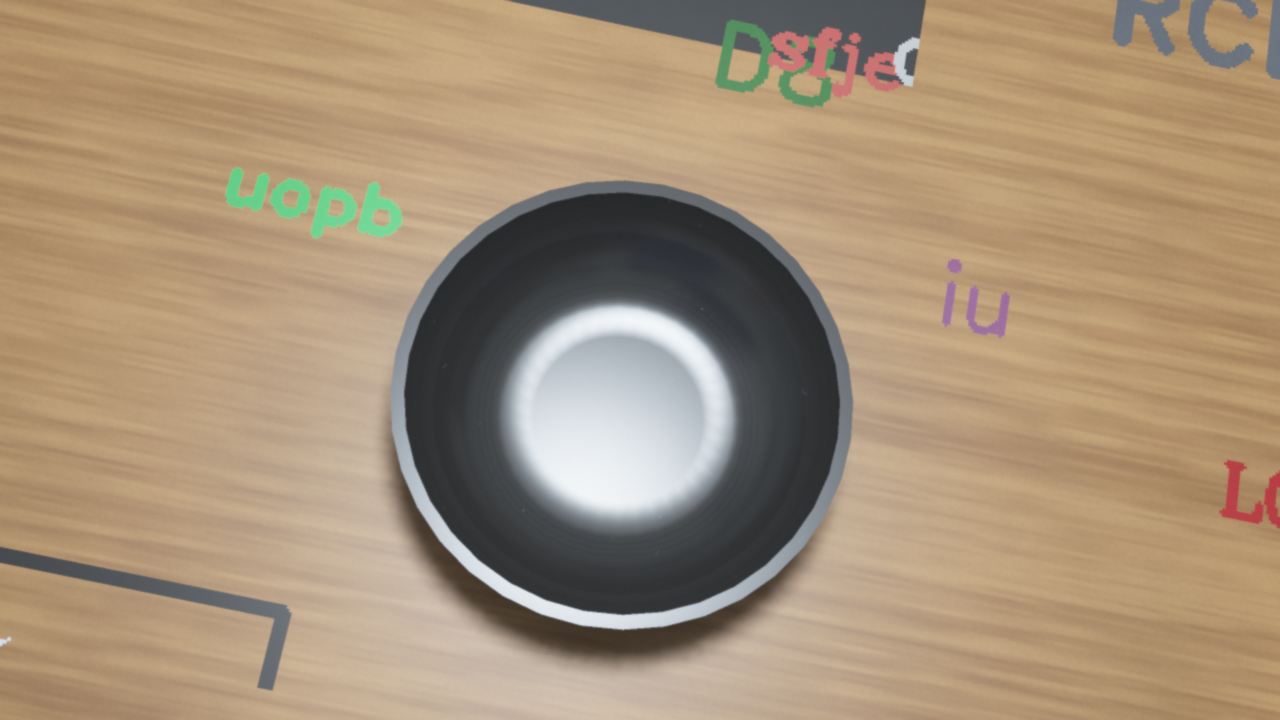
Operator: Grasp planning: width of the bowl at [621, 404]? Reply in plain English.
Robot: For the bowl at [621, 404], the width is 0.103 m.
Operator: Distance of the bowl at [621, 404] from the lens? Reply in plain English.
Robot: The camera sees the bowl at [621, 404] at a depth of 0.419 m.
